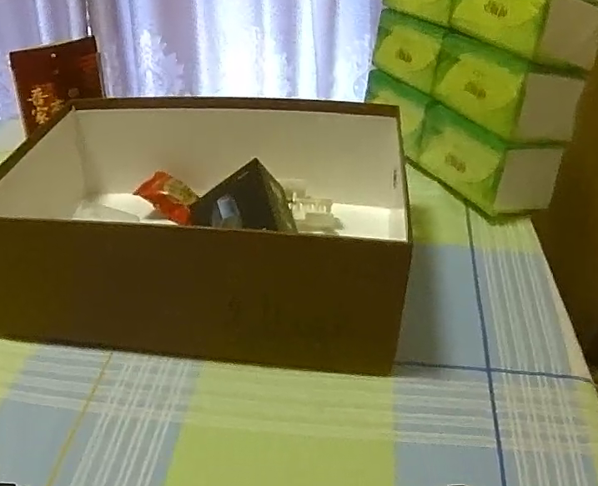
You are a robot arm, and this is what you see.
From the camera's point of view, is the surface at [380, 433] or the surface at [358, 157] farther away?

surface at [358, 157]

Distance from camera: which is greater, the surface at [470, 152] or the surface at [32, 355]?

surface at [470, 152]

Please tell me the depth of the surface at [489, 276] as seen from the camera. [cm] No need to be exact. Just the number.

57

